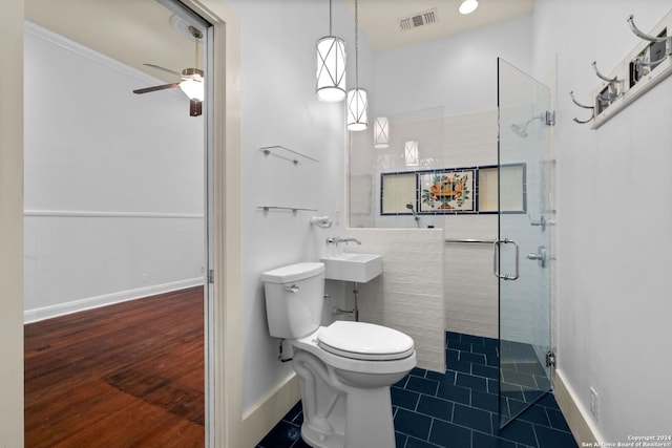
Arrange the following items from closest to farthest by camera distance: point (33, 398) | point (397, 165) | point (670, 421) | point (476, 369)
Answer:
point (670, 421), point (33, 398), point (476, 369), point (397, 165)

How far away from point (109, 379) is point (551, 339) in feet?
9.56

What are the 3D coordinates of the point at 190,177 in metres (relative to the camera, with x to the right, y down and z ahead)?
(-2.14, -0.68, 4.51)

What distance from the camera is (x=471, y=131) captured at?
9.33 feet

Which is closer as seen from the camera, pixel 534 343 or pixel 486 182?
pixel 534 343

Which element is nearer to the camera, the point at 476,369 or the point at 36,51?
the point at 476,369

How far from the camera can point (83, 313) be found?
319cm

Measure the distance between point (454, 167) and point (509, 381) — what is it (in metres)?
1.83

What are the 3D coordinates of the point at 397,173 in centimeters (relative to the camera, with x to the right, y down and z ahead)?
(53, -44, 266)

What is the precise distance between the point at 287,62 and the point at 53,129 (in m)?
2.83

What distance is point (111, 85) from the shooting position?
3533 millimetres

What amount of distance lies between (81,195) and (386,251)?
3320 mm

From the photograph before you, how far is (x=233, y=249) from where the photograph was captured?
1383mm

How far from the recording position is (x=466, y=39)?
293 centimetres

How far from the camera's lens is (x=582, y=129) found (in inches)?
59.6

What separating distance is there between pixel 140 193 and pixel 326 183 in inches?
115

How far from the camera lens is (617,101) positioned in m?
1.13

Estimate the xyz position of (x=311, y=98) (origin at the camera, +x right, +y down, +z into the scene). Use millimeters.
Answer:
(-166, -849, 2070)

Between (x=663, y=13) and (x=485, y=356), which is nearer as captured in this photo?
(x=663, y=13)

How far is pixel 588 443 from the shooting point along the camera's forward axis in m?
1.36

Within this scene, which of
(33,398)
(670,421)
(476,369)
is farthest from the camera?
(476,369)

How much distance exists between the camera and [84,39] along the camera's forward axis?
302 cm

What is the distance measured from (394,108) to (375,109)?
0.21 meters
